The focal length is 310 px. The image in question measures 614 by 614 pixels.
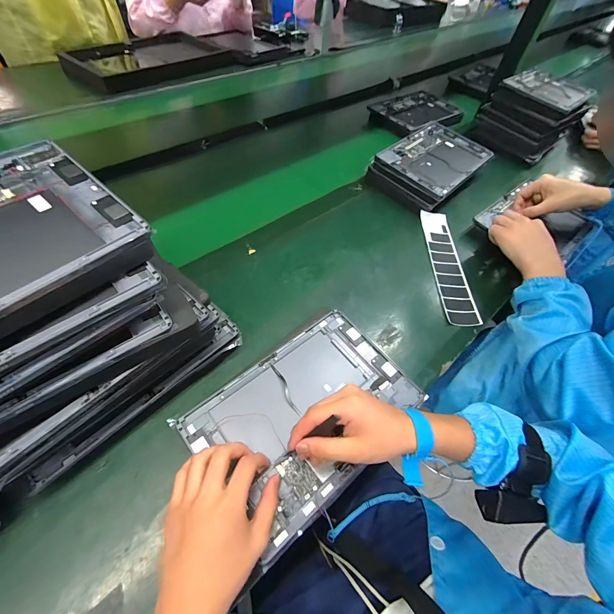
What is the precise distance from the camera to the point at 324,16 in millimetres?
1027

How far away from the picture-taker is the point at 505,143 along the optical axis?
2.497 feet

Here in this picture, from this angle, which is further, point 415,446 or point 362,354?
point 362,354

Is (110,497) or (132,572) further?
(110,497)

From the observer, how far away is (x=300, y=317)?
46.8 centimetres

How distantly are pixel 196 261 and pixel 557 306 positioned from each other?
1.702ft

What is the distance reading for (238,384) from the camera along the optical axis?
1.235 feet

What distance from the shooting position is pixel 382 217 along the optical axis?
62.0cm

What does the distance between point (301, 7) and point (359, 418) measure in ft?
6.441

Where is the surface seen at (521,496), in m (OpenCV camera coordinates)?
(0.229, 0.202, 0.326)

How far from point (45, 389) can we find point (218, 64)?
1.190m

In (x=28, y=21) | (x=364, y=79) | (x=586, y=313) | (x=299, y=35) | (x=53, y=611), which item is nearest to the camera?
(x=53, y=611)

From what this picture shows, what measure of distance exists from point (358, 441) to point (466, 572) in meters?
0.297

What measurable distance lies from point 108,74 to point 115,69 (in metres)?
0.054

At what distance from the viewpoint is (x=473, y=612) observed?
357 mm

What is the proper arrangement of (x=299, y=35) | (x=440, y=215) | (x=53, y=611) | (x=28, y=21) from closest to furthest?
(x=53, y=611) < (x=440, y=215) < (x=28, y=21) < (x=299, y=35)

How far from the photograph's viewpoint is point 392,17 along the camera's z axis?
128.7 centimetres

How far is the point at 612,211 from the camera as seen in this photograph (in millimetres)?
550

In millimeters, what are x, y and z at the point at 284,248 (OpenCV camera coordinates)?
(-41, -105, 543)

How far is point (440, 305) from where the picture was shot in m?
0.509

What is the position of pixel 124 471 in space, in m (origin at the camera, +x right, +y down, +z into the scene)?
(-0.201, 0.181, 0.337)

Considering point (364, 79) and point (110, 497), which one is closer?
point (110, 497)

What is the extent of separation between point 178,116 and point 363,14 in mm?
957
